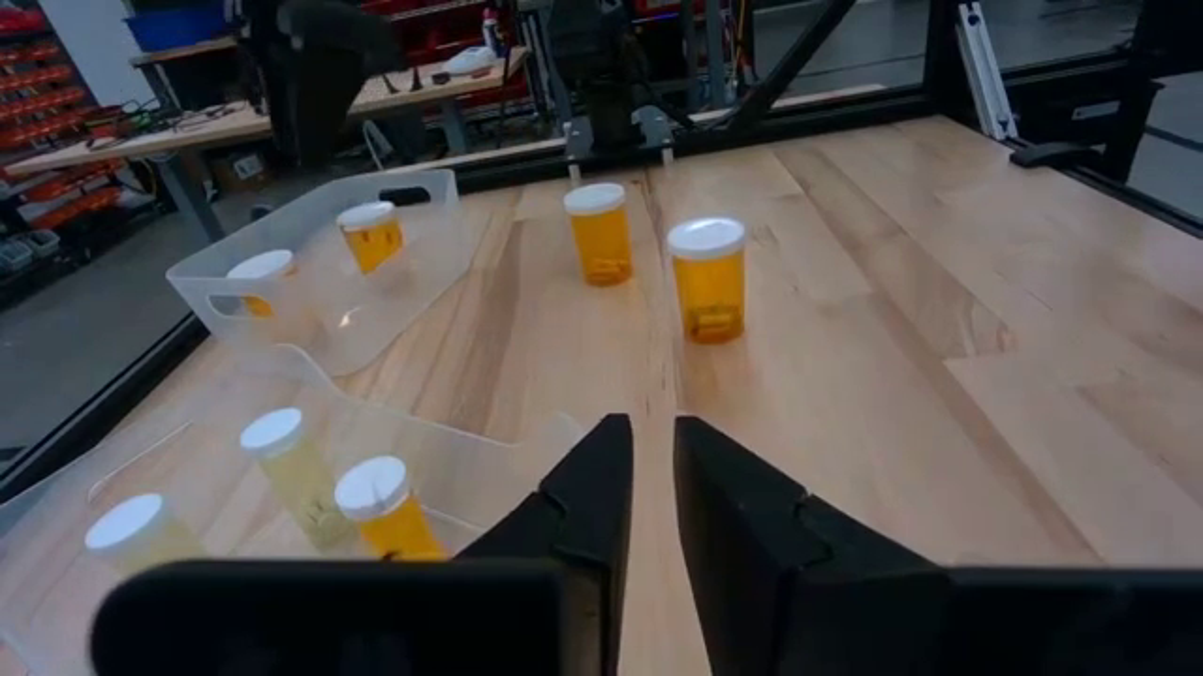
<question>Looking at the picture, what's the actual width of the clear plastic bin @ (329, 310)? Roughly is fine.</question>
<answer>Approximately 20 centimeters</answer>
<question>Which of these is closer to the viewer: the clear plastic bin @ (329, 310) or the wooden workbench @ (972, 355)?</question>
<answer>The wooden workbench</answer>
